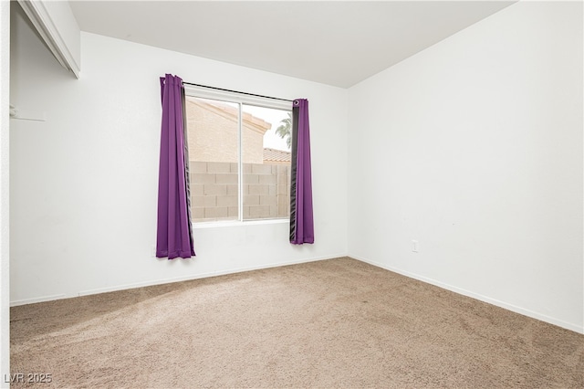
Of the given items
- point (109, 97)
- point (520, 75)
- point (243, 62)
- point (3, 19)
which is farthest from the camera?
point (243, 62)

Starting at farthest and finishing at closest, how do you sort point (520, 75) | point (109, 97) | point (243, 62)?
point (243, 62) → point (109, 97) → point (520, 75)

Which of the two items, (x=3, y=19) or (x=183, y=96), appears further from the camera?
(x=183, y=96)

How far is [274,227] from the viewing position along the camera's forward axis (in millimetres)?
3498

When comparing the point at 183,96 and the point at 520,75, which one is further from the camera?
the point at 183,96

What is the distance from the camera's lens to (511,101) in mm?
2207

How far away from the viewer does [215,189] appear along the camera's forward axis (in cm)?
326

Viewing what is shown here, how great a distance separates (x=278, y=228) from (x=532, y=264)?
2458 millimetres

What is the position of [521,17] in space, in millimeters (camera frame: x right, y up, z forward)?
(1777, 1367, 2141)

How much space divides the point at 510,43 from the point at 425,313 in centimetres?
225

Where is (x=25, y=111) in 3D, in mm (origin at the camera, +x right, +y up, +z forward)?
(-2257, 698, 2338)

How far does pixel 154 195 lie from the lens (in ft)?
9.30

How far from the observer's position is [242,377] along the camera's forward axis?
143cm

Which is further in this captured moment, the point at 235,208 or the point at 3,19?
the point at 235,208

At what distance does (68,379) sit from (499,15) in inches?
151

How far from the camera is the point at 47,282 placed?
2.44m

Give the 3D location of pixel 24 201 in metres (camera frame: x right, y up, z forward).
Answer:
(-2.29, -0.06, 2.36)

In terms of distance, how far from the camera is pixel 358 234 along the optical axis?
3842 mm

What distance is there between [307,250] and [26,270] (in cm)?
284

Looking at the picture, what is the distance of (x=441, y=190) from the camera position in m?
2.76

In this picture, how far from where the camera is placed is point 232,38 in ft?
8.78

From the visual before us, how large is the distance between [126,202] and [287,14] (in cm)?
228

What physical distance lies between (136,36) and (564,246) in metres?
3.94
